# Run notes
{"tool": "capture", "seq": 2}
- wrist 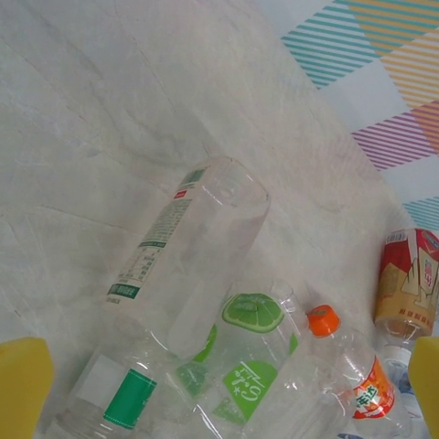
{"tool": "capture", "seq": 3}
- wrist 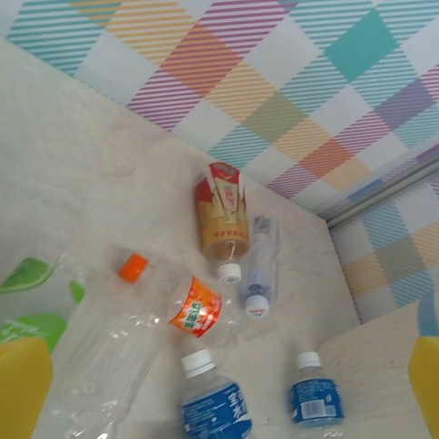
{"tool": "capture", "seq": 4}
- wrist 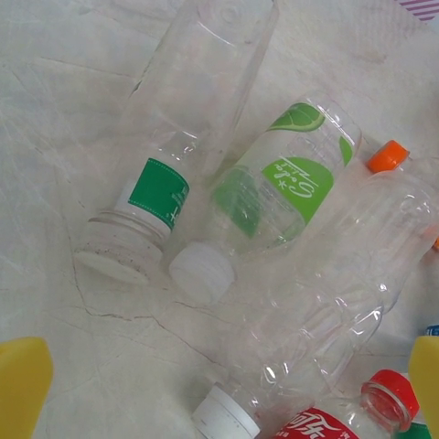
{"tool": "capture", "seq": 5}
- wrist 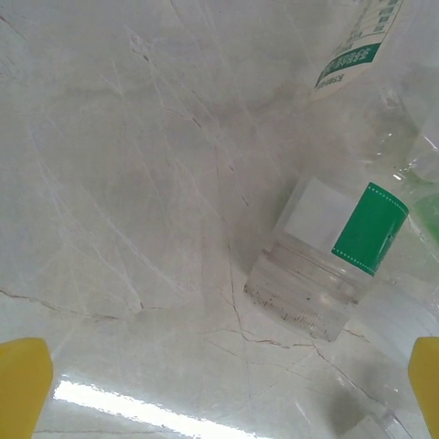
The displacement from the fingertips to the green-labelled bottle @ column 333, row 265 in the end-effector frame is 3.5 centimetres to the right, 0.6 centimetres up and 3.3 centimetres forward.
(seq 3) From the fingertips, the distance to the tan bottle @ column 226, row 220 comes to 40.0 centimetres.
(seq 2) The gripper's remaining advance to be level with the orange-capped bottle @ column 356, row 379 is 17.3 centimetres.
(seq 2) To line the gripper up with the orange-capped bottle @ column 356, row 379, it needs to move 12.4 centimetres to the right.
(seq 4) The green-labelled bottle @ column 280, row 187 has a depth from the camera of 20.0 centimetres.
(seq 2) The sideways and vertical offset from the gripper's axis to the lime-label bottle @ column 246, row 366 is 1.2 centimetres to the right and 11.8 centimetres down.
